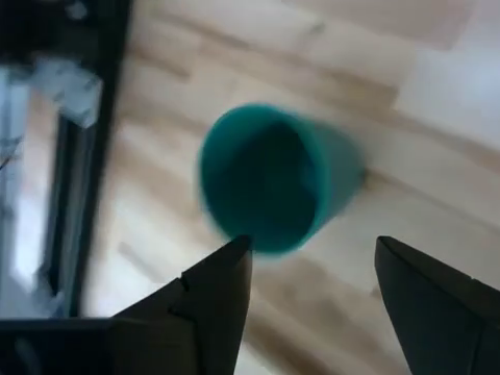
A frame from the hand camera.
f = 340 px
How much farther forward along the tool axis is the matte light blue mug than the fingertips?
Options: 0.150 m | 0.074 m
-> 0.150 m
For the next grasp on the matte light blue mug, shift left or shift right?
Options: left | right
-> left
